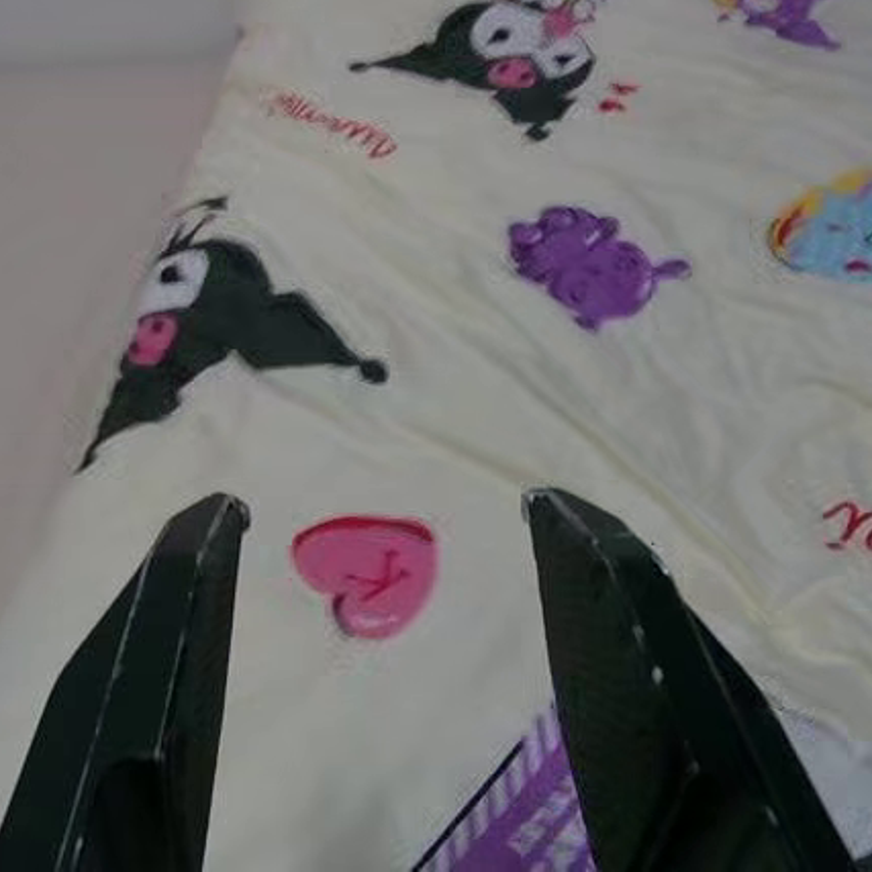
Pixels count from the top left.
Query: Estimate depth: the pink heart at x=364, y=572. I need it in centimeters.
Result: About 38.7 centimeters
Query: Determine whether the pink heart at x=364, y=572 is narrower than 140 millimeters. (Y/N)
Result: Y
